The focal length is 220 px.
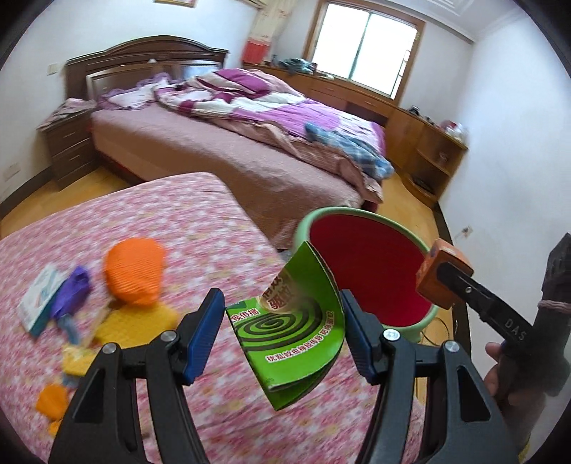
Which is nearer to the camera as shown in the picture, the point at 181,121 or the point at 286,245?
the point at 286,245

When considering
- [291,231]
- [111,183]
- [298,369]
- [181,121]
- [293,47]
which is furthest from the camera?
[293,47]

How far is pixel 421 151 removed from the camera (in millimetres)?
2011

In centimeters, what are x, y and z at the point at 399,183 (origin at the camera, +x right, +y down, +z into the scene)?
(133.5, -59.7, 220.4)

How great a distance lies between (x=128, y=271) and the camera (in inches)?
7.15

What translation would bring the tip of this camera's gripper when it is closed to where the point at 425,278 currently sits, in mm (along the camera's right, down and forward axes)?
(132, 5, 40)

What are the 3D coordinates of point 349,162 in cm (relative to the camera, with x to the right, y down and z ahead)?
(22.1, -24.3, 67.5)

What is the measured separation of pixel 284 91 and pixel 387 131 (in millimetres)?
1548

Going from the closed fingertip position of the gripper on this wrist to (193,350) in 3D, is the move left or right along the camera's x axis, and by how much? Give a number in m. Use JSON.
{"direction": "left", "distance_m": 0.033}

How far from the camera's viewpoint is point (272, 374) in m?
0.07

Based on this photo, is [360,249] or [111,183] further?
[111,183]

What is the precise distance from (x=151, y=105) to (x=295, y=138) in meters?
1.23

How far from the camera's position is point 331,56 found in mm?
2470

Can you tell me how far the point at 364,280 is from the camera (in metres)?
0.44

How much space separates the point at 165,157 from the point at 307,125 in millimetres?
626

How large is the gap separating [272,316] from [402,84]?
3.44m

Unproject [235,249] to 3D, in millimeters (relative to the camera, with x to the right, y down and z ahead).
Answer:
(-61, 18, 276)

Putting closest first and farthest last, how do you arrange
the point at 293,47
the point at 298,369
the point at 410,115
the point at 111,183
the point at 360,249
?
the point at 298,369
the point at 360,249
the point at 111,183
the point at 410,115
the point at 293,47

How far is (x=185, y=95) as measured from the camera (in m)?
1.18

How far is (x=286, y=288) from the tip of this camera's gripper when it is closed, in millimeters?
14

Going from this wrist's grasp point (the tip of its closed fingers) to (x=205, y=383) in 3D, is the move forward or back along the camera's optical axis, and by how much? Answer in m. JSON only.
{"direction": "forward", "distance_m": 0.023}

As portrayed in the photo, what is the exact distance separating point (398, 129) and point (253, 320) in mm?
2896

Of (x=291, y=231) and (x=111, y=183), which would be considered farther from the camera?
(x=111, y=183)

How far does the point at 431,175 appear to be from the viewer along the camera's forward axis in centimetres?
203.1

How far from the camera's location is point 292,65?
235.4 cm

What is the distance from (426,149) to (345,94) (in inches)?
49.13

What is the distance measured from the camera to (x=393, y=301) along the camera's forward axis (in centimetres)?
37.6
